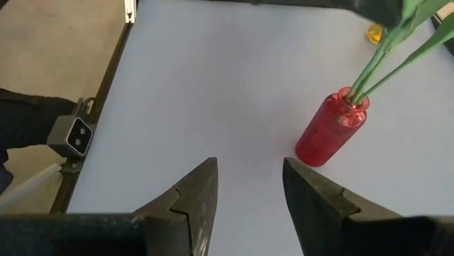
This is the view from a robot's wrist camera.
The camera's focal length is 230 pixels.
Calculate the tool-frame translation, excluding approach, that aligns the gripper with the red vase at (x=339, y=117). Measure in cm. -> right: 11.1 centimetres and down: 2.1 centimetres
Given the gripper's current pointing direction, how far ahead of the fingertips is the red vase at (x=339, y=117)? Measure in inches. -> 5.8 inches
